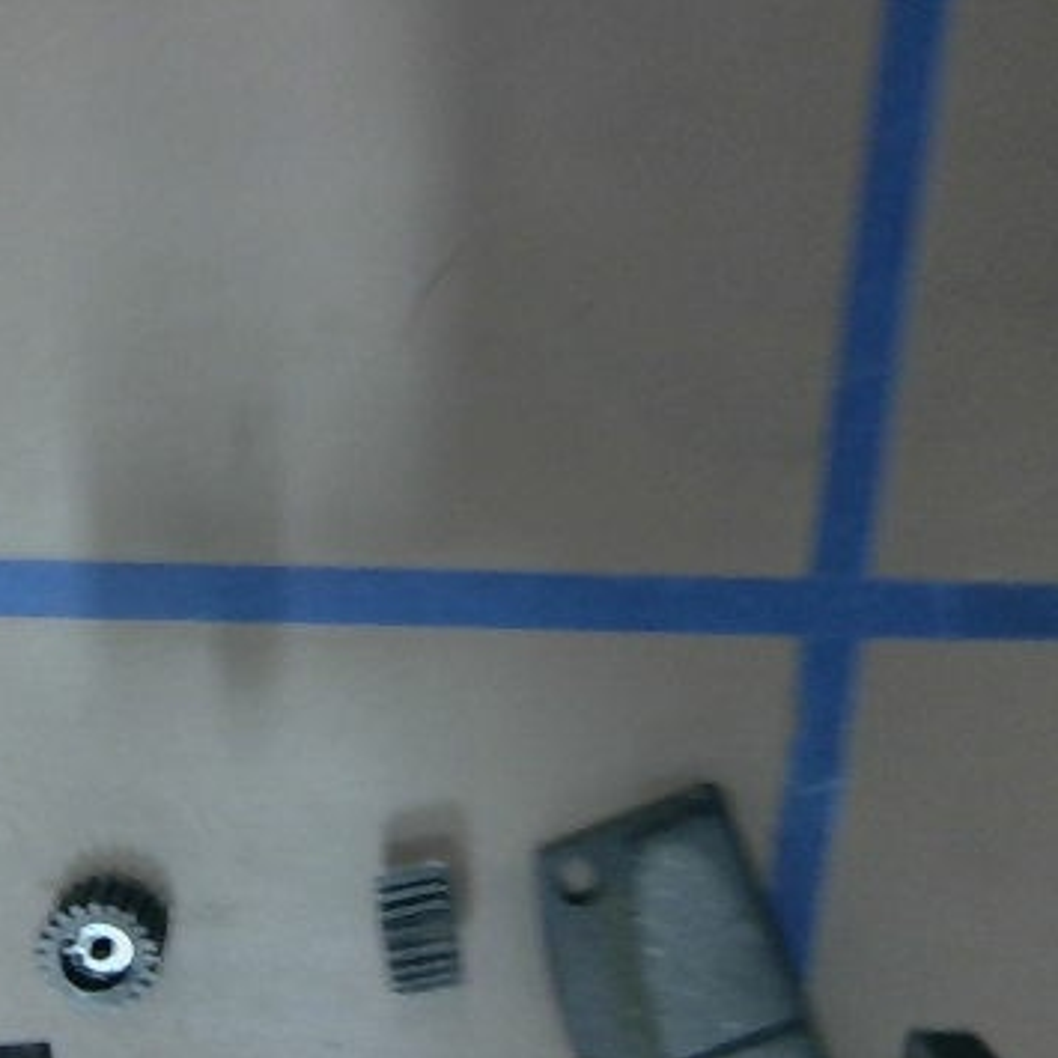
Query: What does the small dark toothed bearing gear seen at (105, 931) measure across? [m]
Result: Somewhere near 0.025 m.
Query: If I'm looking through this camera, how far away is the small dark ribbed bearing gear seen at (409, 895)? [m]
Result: The small dark ribbed bearing gear seen at (409, 895) sits about 0.283 m away.
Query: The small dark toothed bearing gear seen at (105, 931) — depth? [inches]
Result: It's 11.1 in away.
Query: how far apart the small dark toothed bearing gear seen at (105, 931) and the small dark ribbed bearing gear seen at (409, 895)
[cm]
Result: Around 6.2 cm.
